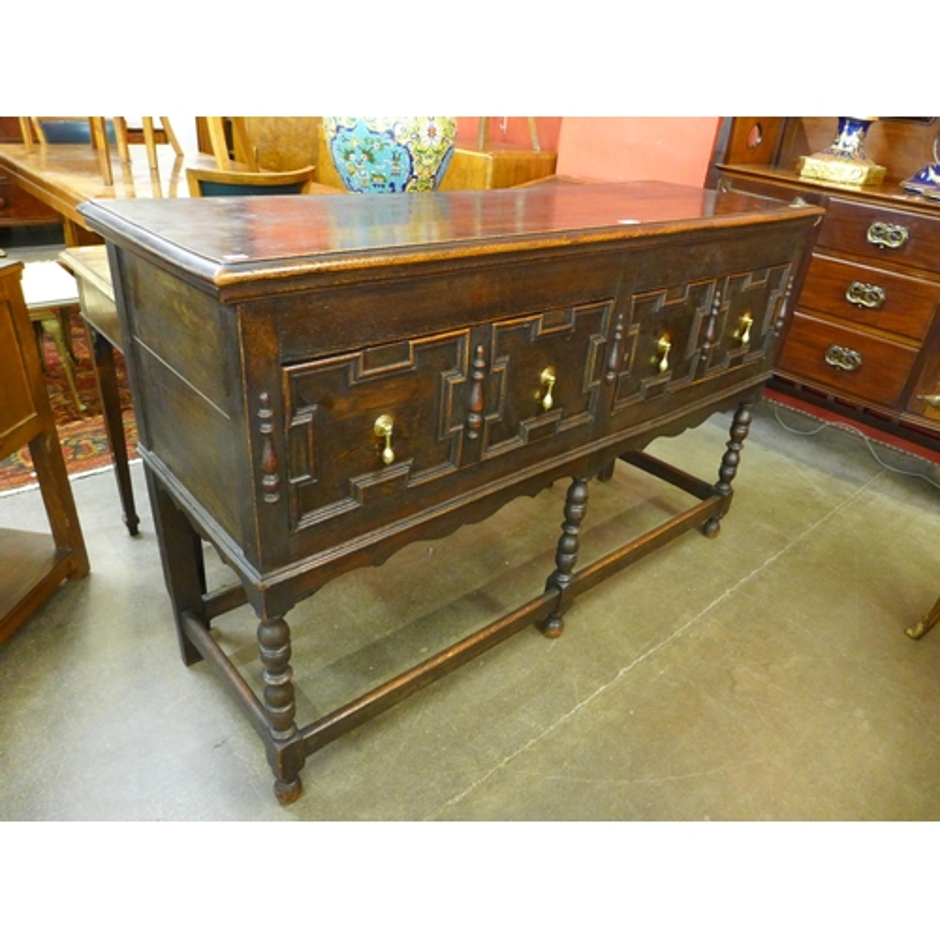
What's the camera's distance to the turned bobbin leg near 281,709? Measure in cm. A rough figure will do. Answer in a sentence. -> The turned bobbin leg near 281,709 appears at a camera distance of 187 cm.
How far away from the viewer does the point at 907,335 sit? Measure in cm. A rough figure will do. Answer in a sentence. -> The distance between the lens and the point at 907,335 is 298 cm.
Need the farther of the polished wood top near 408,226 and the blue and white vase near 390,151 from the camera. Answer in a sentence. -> Ranking the polished wood top near 408,226 and the blue and white vase near 390,151 by depth, the farther comes out as the blue and white vase.
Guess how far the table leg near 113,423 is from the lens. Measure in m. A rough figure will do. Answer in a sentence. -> The depth of the table leg near 113,423 is 2.52 m.
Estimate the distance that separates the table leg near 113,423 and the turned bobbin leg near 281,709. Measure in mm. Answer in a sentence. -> A straight line from the table leg near 113,423 to the turned bobbin leg near 281,709 would be 1029 mm long.
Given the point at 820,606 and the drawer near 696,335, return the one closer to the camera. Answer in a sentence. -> Between the point at 820,606 and the drawer near 696,335, the one that comes first in depth is the drawer near 696,335.
